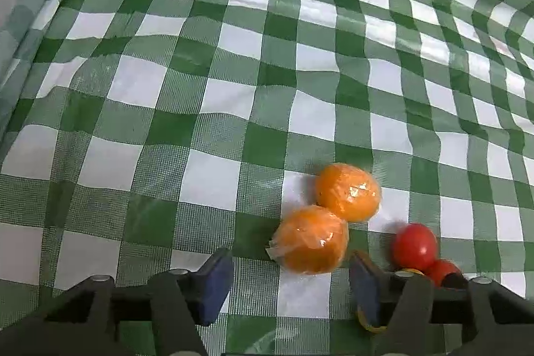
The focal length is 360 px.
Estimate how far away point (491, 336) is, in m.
0.062
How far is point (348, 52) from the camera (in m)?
0.283
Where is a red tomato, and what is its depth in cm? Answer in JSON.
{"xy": [416, 247], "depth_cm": 21.4}
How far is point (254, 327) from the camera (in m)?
0.179
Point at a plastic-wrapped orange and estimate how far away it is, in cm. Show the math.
Location: (346, 189)
Opposite edges: (317, 176), (378, 206)
Size in pixels = sqrt((378 - 317)^2 + (206 - 176)^2) = 68 px
Actual size ≈ 4.1 cm
Depth = focal length * actual size / size in pixels = 360 * 4.1 / 68 = 21.7 cm
